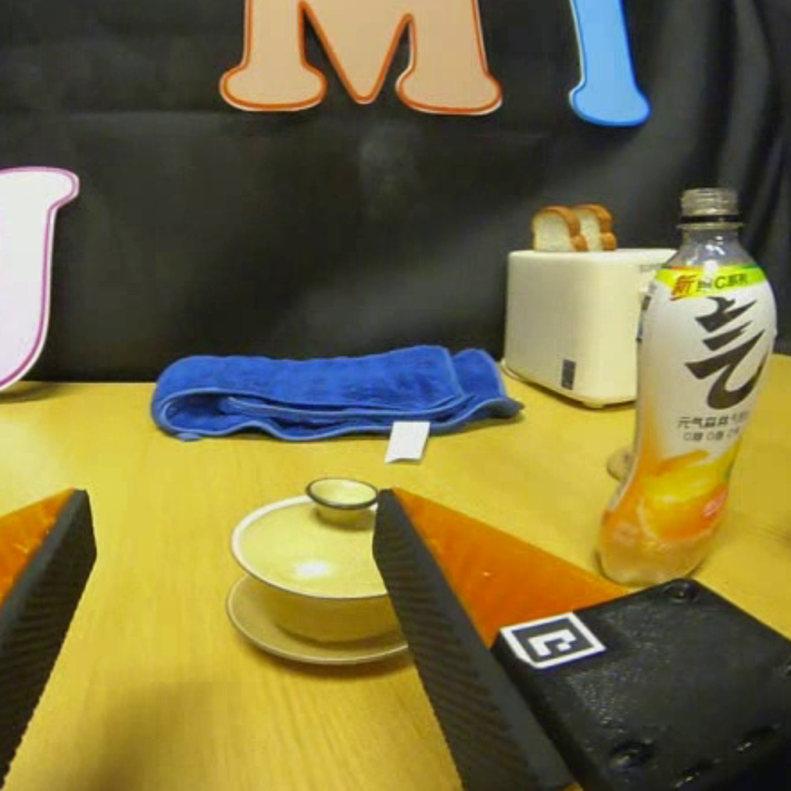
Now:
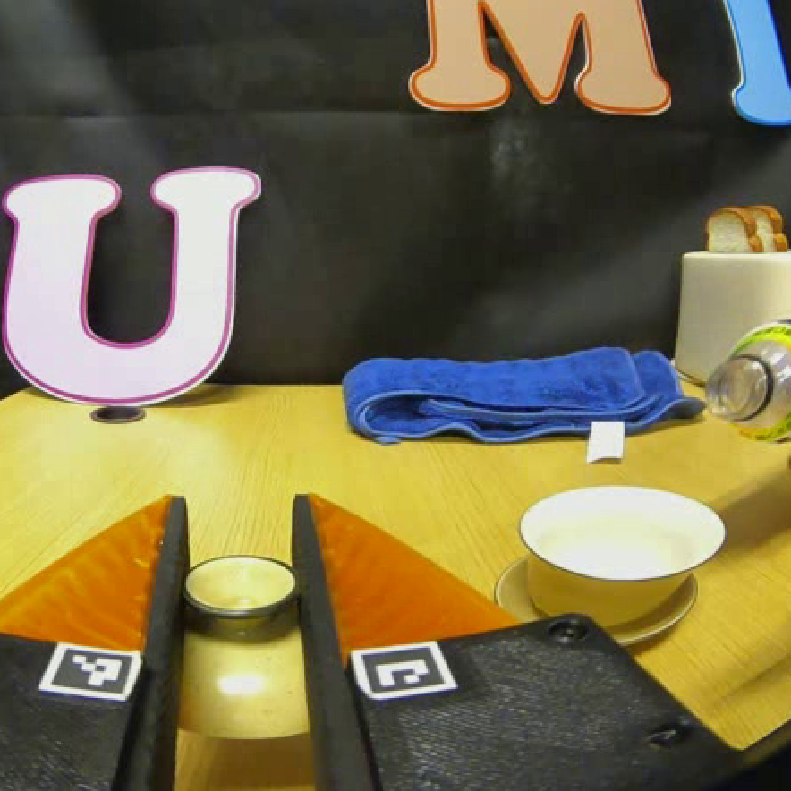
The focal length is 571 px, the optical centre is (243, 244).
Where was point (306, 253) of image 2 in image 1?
[125, 251]
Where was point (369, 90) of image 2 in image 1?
[187, 91]
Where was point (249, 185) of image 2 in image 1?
[67, 185]
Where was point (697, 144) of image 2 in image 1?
[529, 143]
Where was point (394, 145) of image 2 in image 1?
[212, 145]
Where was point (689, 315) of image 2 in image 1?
[515, 314]
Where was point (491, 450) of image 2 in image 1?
[289, 448]
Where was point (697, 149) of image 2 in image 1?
[529, 149]
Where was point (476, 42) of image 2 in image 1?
[294, 42]
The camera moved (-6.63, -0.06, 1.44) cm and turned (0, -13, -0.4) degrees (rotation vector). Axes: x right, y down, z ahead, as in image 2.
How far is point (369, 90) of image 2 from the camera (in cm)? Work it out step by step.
In image 1: (187, 91)
Lens distortion: too large to triangulate
Depth ≈ 63.2 cm
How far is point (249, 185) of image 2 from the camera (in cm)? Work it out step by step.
In image 1: (67, 185)
Lens distortion: too large to triangulate
Depth ≈ 67.9 cm
